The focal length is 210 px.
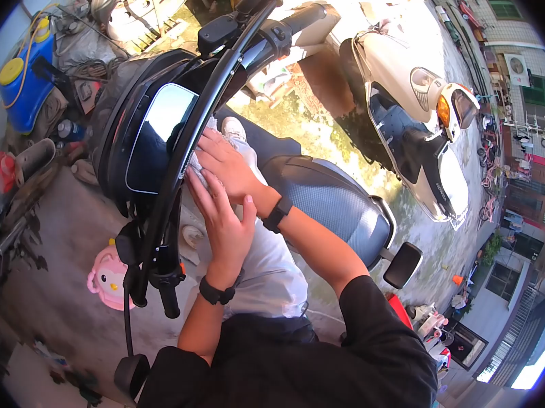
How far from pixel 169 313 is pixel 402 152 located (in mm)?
1830

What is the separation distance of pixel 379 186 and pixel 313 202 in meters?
1.435

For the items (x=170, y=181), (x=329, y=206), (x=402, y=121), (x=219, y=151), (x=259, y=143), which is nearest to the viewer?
(x=170, y=181)

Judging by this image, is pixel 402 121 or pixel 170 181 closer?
pixel 170 181

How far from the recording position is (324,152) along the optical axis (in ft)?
4.935

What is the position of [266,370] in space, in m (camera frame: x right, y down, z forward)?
(-0.007, 0.257, 0.247)

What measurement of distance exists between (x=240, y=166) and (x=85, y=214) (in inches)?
48.44

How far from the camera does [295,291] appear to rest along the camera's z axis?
0.470 meters

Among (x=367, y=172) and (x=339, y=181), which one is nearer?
(x=339, y=181)

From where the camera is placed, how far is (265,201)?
0.348m

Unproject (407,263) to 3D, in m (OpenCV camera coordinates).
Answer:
(0.656, 0.286, 0.830)

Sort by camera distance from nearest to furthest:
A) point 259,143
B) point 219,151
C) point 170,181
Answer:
point 170,181 → point 219,151 → point 259,143

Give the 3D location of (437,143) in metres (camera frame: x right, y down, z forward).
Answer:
(1.215, -0.448, 1.143)

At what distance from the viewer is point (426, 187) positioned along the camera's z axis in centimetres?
134.2

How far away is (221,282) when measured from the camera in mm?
315

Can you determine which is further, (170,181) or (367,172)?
(367,172)

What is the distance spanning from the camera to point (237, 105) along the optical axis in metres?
1.215

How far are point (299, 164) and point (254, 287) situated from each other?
446mm

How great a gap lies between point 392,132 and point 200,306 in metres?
1.718

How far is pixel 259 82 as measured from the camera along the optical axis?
115.1 centimetres

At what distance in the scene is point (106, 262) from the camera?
74.4cm

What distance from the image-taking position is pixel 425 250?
2587 mm

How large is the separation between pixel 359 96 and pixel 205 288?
5.886 feet
